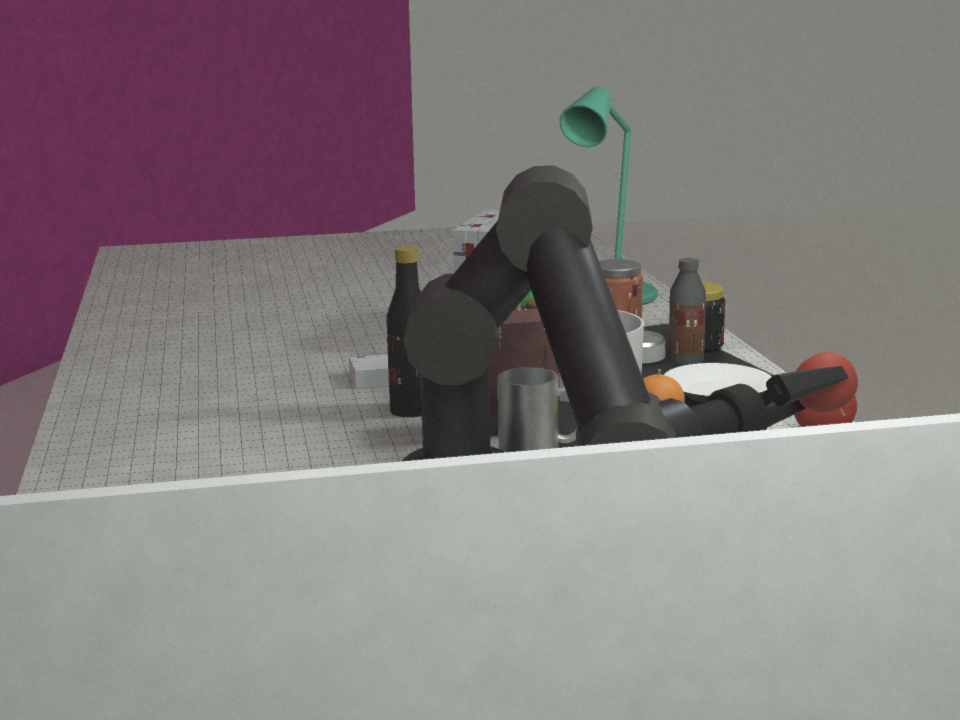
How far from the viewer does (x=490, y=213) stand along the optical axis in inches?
85.40

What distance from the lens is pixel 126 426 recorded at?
186.0cm

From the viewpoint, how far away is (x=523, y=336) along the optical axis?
176.4 centimetres

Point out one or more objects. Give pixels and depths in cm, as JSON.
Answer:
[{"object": "mug", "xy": [529, 410], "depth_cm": 166.1}, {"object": "plate", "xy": [716, 378], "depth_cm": 199.4}]

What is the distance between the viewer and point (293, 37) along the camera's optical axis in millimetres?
5769

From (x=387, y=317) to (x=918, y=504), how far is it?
823 mm

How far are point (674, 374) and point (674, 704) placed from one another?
78.4cm

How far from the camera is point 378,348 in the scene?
2201 mm

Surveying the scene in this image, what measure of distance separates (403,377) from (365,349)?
34.9cm

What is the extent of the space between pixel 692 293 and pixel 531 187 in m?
0.658

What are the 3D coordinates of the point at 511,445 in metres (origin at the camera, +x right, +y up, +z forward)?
(0.039, -0.106, 1.681)

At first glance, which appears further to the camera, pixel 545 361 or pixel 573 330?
pixel 545 361

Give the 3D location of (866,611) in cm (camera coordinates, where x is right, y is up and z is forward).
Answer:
(36.2, -23.6, 127.5)

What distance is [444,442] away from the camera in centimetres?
156.9

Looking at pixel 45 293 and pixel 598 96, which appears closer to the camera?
pixel 598 96

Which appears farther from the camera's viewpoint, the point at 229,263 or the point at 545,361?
the point at 229,263

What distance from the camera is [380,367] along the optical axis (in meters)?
2.003

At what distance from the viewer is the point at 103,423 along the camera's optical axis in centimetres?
187.3
